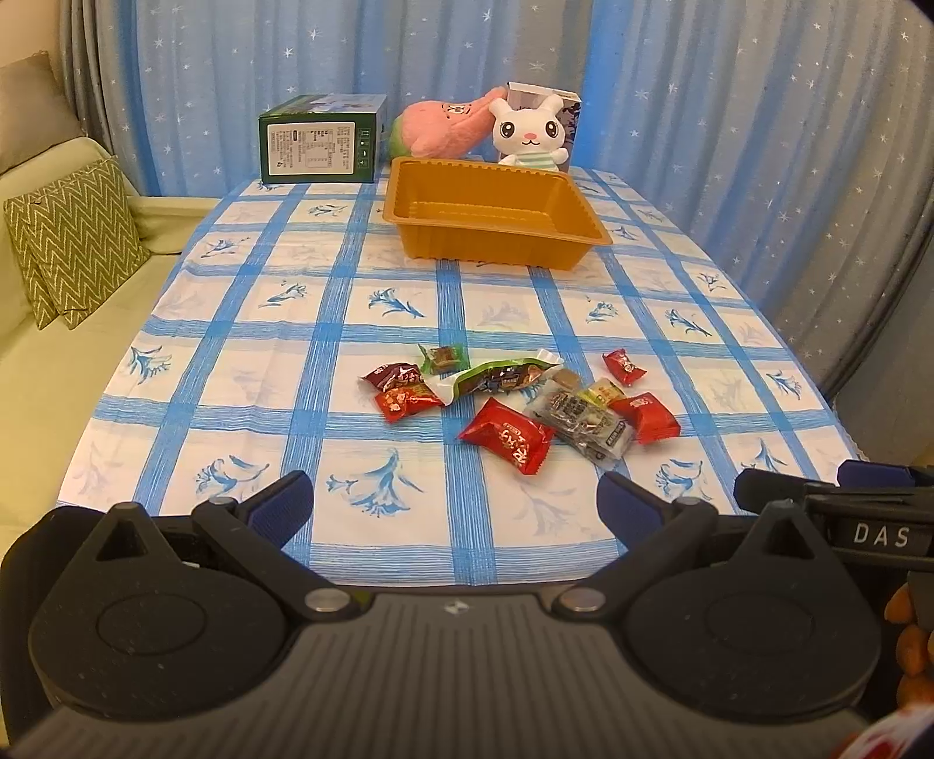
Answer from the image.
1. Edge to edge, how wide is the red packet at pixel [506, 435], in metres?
0.035 m
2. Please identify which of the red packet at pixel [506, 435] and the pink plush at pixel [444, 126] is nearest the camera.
the red packet
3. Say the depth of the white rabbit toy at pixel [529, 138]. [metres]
0.647 m
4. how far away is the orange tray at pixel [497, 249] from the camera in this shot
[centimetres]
50.7 cm
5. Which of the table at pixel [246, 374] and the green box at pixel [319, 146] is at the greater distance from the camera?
the green box
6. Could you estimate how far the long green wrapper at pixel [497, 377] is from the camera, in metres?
0.356 m
